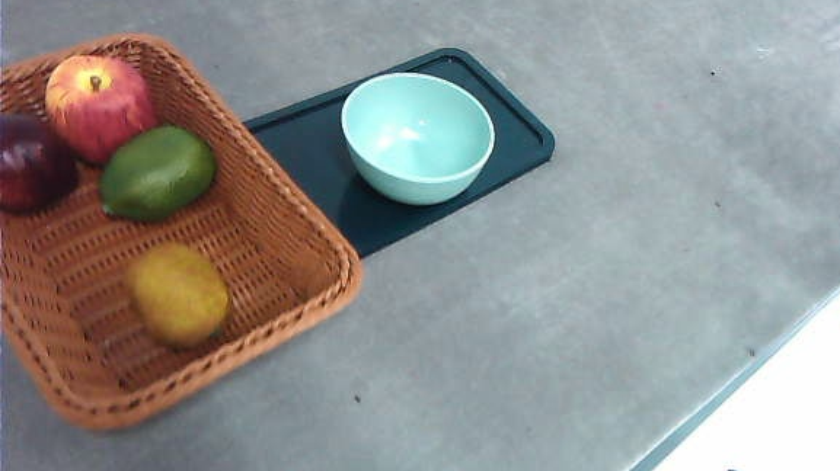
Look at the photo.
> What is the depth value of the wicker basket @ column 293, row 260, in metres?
around 0.466 m
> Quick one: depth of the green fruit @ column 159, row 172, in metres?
around 0.447 m
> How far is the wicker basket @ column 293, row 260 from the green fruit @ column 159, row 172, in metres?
around 0.104 m
